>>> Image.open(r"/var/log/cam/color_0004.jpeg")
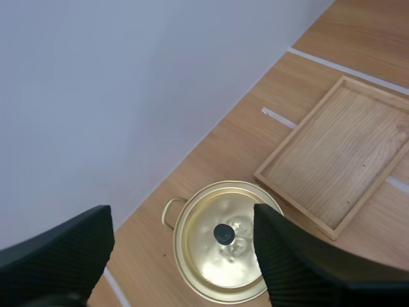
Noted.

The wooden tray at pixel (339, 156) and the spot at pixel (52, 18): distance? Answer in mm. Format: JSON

{"value_mm": 438}

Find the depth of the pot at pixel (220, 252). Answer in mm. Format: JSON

{"value_mm": 346}

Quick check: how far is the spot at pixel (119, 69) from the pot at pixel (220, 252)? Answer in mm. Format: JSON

{"value_mm": 283}

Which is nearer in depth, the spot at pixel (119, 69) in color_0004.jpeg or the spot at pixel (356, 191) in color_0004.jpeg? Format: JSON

{"value": "spot at pixel (119, 69) in color_0004.jpeg"}

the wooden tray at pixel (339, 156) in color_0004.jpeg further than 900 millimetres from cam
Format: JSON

{"value": false}

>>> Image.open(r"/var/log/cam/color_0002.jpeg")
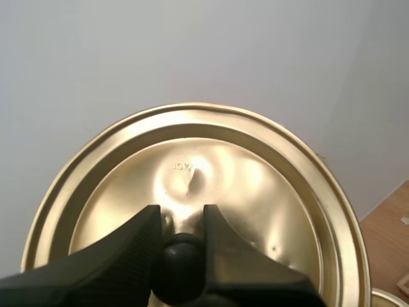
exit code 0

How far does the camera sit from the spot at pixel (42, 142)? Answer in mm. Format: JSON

{"value_mm": 355}

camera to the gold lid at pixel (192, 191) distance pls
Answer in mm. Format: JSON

{"value_mm": 136}

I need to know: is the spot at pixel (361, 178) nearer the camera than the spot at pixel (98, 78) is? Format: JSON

{"value": false}

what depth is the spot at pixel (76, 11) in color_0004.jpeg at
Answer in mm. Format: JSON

{"value_mm": 254}

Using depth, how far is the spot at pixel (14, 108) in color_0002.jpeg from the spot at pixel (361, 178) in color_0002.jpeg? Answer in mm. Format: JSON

{"value_mm": 655}

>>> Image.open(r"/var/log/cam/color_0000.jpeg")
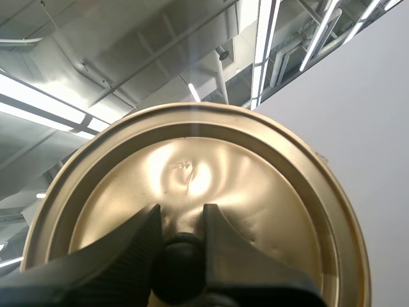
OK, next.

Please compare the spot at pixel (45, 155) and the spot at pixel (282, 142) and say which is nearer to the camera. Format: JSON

{"value": "spot at pixel (282, 142)"}

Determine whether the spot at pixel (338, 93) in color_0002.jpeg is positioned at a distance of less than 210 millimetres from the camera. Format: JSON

{"value": false}

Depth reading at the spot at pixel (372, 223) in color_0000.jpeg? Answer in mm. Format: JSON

{"value_mm": 376}

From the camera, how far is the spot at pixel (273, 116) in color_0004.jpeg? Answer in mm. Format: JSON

{"value_mm": 506}

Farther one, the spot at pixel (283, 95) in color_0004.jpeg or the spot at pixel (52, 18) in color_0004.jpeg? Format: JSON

{"value": "spot at pixel (283, 95) in color_0004.jpeg"}

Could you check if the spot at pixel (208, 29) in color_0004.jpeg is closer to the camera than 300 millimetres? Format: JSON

{"value": false}

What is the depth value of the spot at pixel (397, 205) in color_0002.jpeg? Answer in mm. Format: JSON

{"value_mm": 577}

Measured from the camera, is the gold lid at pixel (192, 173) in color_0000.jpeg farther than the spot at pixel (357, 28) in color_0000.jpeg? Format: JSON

{"value": false}

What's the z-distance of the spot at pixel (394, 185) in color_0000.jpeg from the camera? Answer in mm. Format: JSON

{"value_mm": 374}

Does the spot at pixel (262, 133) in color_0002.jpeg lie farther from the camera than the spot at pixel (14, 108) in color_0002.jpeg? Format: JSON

{"value": false}

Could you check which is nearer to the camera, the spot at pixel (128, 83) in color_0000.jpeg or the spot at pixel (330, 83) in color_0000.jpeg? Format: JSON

{"value": "spot at pixel (330, 83) in color_0000.jpeg"}

